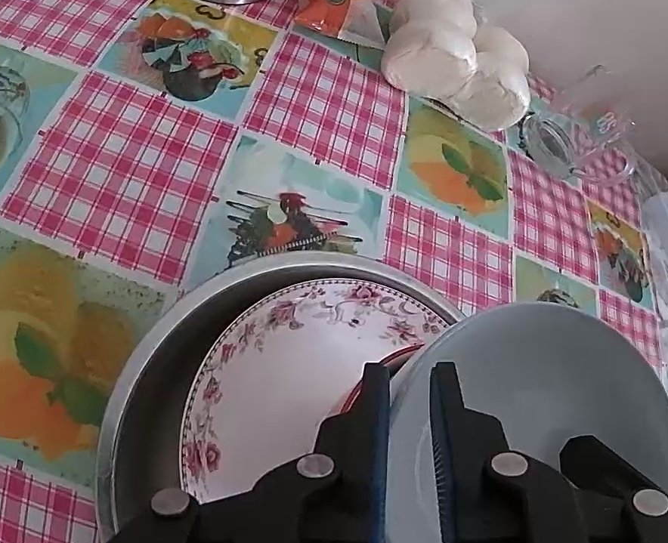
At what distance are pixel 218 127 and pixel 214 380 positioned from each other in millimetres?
185

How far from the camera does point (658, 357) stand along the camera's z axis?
16.76 inches

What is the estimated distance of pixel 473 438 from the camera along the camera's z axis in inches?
3.38

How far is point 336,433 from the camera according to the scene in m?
0.09

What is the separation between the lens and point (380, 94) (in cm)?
38.0

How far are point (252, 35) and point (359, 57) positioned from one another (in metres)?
0.10

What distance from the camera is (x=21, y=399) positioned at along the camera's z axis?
193 mm

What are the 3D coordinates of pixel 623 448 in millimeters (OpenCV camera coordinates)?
(103, 67, 137)

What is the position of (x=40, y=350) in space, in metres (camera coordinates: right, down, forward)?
(-0.156, 0.042, 0.207)

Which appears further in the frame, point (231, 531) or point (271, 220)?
point (271, 220)

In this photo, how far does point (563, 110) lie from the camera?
0.41 metres

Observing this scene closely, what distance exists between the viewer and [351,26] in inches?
14.52

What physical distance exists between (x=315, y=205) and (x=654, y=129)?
63.4 centimetres

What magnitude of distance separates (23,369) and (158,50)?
0.24m

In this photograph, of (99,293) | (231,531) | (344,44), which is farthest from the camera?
(344,44)

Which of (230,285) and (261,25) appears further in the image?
(261,25)

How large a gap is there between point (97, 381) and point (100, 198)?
106 millimetres

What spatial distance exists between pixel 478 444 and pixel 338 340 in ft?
0.53

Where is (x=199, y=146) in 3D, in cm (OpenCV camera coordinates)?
(-9.1, -8.2, 29.3)

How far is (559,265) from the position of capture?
39.9 cm

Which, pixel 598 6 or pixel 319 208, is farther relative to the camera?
pixel 598 6

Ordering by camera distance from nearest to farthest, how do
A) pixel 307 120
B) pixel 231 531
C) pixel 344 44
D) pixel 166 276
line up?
pixel 231 531 < pixel 166 276 < pixel 307 120 < pixel 344 44

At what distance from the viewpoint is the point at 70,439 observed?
0.20 m
